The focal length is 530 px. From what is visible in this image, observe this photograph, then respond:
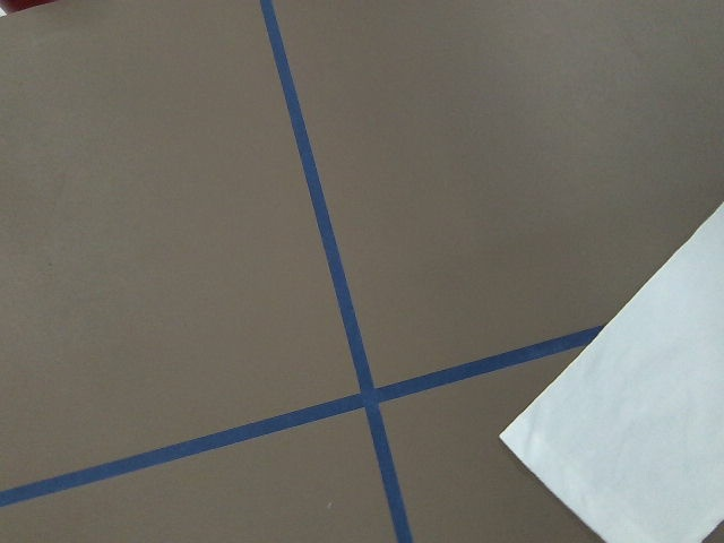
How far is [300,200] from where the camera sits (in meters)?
0.40

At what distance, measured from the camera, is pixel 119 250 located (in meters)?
0.39

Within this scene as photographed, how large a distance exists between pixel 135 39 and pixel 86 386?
0.28m

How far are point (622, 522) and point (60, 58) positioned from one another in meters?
0.55

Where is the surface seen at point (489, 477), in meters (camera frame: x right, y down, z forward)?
(0.083, 0.133, 0.344)

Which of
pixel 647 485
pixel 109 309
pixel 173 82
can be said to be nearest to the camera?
pixel 647 485

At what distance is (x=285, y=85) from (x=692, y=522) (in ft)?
1.39

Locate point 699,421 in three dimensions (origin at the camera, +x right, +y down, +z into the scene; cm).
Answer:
(22.6, 9.8, 35.1)

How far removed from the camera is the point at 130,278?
382mm

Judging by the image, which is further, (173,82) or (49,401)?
(173,82)

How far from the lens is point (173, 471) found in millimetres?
346

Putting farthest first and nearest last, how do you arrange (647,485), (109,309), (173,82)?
(173,82) > (109,309) > (647,485)

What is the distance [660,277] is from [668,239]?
0.03 m

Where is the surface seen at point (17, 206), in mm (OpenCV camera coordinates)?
(-262, -52, 398)

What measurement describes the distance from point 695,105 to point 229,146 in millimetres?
371

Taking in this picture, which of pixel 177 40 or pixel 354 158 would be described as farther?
pixel 177 40

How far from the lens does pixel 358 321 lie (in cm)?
37.2

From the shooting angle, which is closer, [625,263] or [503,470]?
[503,470]

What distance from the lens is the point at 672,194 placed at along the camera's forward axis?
398mm

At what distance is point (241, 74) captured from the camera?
42.9 cm

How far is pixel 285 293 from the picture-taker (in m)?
0.38

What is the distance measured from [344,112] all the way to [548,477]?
11.96 inches

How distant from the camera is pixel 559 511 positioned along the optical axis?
0.34 metres
